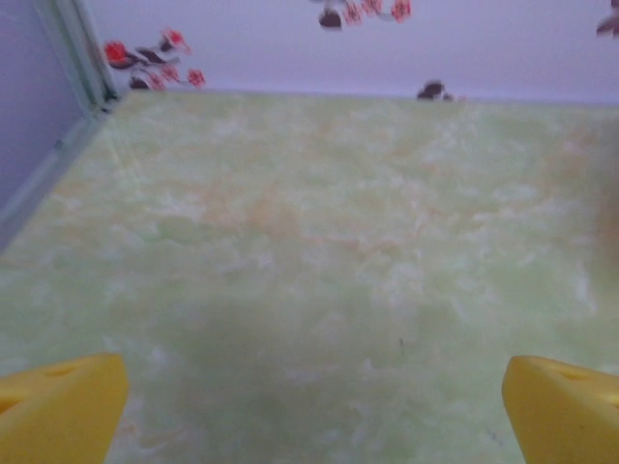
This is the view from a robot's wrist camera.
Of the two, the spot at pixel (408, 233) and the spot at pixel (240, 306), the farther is the spot at pixel (408, 233).
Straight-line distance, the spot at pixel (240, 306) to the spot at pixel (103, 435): 14.6 centimetres.
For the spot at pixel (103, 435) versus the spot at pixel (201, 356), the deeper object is the spot at pixel (201, 356).
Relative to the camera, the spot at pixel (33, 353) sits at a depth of 20.9 centimetres.
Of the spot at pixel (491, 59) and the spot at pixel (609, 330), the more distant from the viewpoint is the spot at pixel (491, 59).
